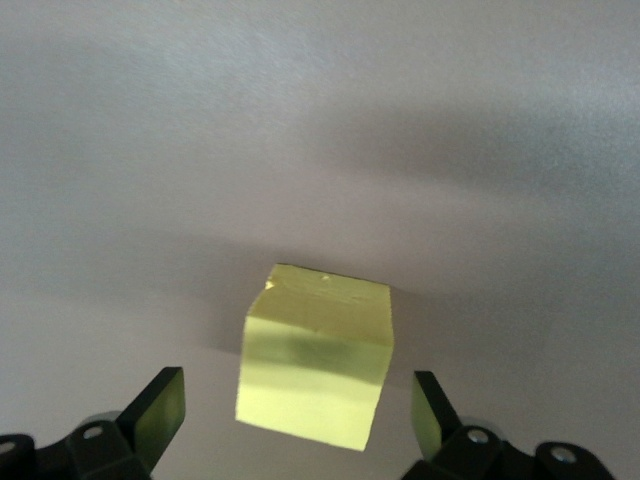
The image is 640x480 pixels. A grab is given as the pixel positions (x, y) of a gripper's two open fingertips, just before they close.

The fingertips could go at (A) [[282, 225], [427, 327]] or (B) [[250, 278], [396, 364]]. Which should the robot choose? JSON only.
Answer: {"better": "B", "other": "slips"}

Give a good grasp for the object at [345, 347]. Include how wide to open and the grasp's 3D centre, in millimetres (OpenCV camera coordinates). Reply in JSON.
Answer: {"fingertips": [[237, 329], [399, 365]], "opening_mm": 84, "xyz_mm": [-3, 53, 197]}

